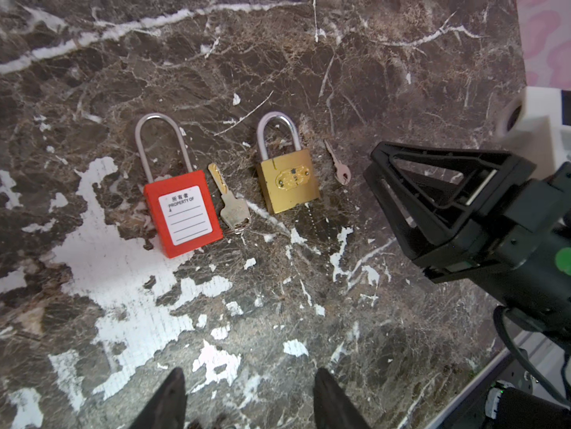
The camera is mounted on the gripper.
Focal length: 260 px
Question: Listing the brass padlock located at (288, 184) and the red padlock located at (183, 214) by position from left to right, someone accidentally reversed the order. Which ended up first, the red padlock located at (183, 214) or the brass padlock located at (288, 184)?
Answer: The brass padlock.

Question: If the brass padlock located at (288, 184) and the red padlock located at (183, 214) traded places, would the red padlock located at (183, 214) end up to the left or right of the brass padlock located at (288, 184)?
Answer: Right.

